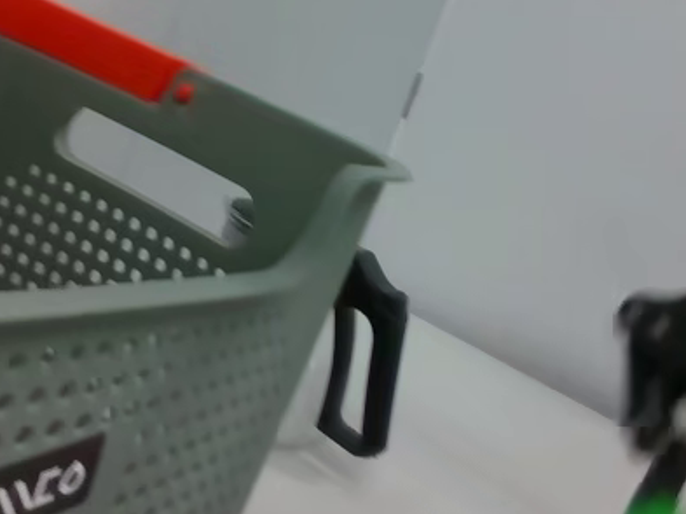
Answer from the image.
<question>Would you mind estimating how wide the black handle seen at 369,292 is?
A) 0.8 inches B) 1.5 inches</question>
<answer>B) 1.5 inches</answer>
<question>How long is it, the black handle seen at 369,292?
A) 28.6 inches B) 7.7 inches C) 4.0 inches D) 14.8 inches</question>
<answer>C) 4.0 inches</answer>
